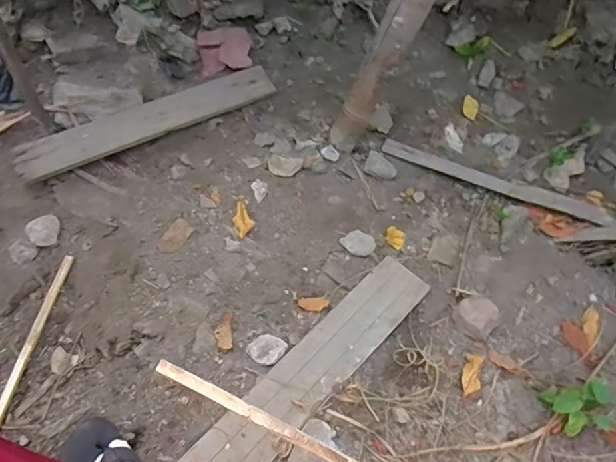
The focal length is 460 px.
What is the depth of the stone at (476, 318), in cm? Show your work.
Edges: (458, 301), (493, 329)
True span ≈ 8.5 cm
Span in pixels = √((493 - 458)² + (329 - 301)²) = 45 px
Distance from the camera = focal length · true span / span in pixels = 460 · 8.5 / 45 = 86.9 cm
